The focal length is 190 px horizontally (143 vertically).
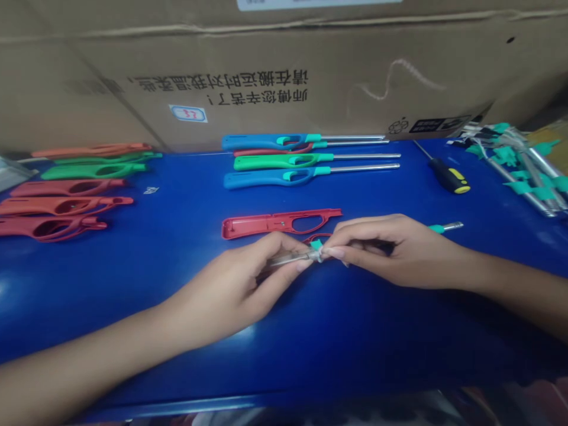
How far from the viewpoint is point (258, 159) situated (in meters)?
0.297

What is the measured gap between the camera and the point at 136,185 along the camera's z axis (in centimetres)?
30.0

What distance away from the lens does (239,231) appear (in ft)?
0.777

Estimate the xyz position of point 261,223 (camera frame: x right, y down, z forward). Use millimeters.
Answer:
(-28, 18, 241)

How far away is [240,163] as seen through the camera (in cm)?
29.3

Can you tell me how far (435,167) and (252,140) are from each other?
0.283m

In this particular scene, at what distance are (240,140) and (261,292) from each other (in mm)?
275

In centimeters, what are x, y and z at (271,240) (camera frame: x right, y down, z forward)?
(-1.0, 3.1, 16.3)

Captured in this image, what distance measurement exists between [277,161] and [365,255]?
0.217 meters

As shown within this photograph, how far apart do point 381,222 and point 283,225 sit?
11.9 centimetres

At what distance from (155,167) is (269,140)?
199mm

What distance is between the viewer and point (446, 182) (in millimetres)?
260

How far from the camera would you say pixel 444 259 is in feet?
0.464

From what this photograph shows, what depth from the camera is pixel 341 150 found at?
0.320m

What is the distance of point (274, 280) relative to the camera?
0.513 feet

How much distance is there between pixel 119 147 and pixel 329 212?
349mm

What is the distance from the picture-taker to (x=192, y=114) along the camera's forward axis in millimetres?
271

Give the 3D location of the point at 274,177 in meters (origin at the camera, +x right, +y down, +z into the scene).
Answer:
(-0.013, -0.068, 0.273)
